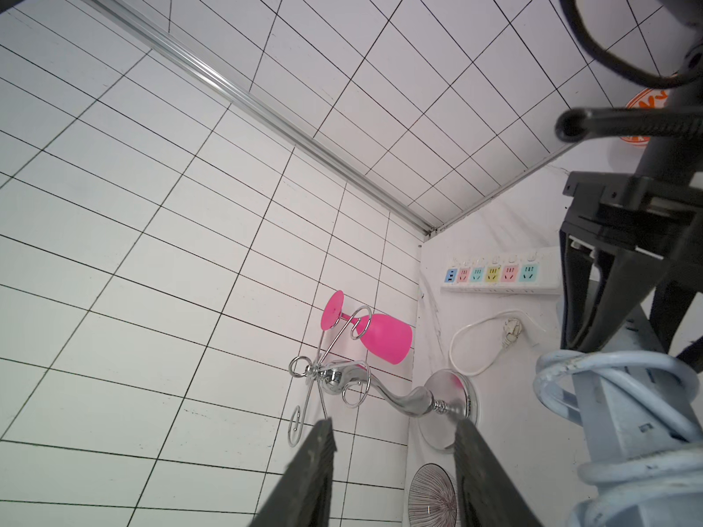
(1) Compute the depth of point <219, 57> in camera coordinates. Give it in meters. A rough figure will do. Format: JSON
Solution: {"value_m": 0.66}
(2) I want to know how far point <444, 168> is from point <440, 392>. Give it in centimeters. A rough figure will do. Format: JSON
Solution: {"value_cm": 51}
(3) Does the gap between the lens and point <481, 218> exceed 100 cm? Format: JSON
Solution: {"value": false}
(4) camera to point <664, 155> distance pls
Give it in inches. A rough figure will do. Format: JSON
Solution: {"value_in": 5}
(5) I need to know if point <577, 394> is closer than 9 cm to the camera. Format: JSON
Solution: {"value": false}
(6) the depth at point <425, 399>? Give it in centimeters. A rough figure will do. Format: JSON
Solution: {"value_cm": 55}
